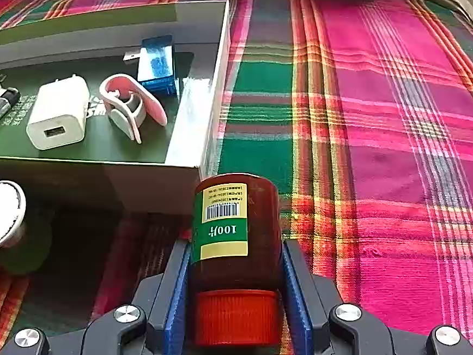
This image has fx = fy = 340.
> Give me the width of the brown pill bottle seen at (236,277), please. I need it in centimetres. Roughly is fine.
That'd be about 3 centimetres.
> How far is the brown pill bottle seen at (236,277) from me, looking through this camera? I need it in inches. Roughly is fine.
Its depth is about 4 inches.
